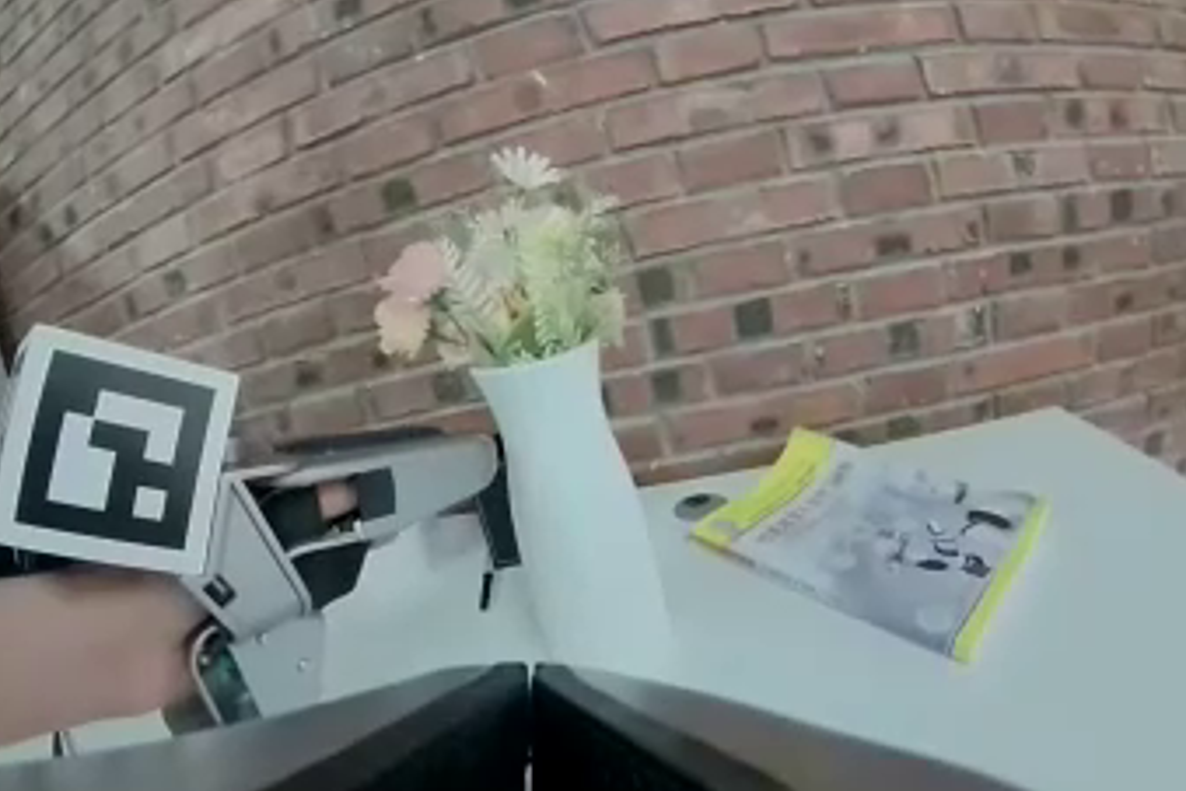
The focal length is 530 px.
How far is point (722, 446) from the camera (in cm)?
61.3
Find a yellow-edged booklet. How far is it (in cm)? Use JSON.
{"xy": [904, 551], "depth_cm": 36.0}
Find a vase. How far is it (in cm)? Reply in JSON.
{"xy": [579, 519], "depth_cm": 31.6}
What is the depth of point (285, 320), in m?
0.641
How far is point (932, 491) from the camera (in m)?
0.410
